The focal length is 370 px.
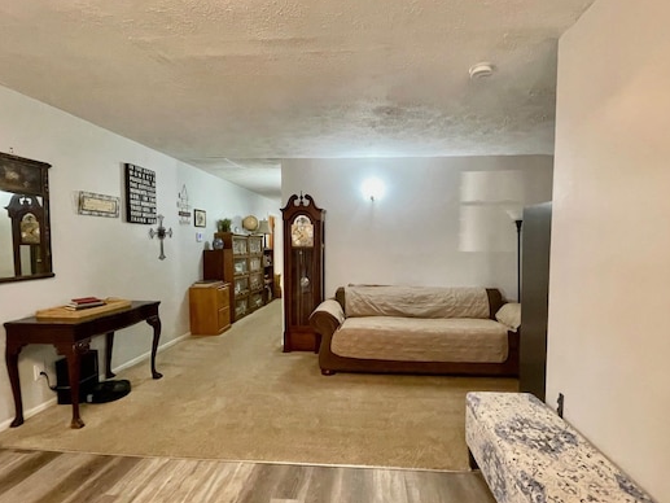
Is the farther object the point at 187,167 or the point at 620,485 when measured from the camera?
the point at 187,167

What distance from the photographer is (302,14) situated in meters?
1.73

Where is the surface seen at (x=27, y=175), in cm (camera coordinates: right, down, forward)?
(-228, -56, 285)

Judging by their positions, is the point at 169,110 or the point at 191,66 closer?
the point at 191,66

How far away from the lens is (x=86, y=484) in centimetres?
205

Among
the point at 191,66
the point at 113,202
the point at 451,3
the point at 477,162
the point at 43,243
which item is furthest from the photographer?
the point at 477,162

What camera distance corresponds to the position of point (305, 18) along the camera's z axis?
1.76m

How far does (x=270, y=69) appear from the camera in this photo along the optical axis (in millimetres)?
2279

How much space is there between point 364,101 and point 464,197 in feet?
7.75

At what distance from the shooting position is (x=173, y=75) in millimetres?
2407

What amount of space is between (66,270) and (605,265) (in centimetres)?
382

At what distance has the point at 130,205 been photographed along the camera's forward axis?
13.0 ft

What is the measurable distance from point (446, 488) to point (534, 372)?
0.87 metres

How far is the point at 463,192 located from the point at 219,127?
2.94 m

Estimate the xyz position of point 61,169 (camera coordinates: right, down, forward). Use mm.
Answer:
(-2273, -683, 3181)

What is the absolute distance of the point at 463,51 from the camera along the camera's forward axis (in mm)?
2012

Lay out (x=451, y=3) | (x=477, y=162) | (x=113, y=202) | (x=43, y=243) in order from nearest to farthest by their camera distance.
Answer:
(x=451, y=3) < (x=43, y=243) < (x=113, y=202) < (x=477, y=162)

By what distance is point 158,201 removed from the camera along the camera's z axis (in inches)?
178

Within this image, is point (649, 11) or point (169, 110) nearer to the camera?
point (649, 11)

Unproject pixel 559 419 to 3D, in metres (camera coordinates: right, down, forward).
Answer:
(1.12, 0.84, 1.75)

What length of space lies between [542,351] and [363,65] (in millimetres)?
2003

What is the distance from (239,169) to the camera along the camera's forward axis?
5.52 m

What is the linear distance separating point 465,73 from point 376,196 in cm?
251
